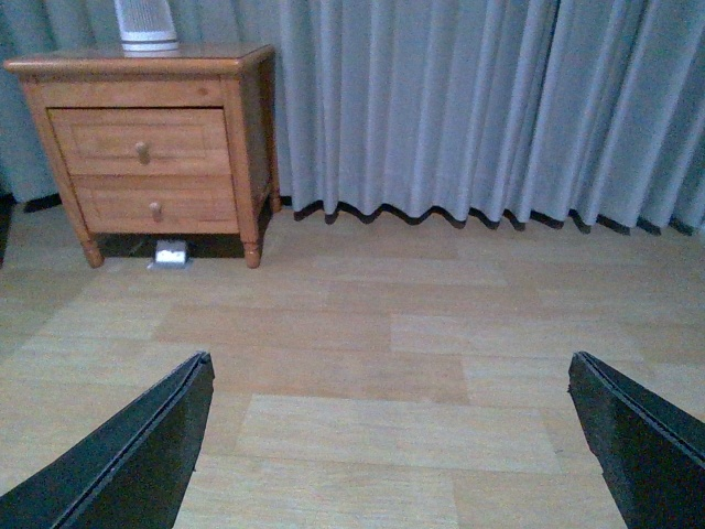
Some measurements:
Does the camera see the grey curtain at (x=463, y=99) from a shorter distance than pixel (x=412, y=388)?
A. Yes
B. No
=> B
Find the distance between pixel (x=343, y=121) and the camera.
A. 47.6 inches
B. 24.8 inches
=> A
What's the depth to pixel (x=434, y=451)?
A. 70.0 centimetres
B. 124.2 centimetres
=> A
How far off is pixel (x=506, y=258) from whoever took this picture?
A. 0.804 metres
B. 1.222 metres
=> B
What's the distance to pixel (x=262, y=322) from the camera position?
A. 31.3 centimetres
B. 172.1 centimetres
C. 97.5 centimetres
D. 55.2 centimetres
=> C
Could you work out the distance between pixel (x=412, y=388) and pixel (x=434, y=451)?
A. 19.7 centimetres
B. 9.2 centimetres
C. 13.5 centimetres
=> C
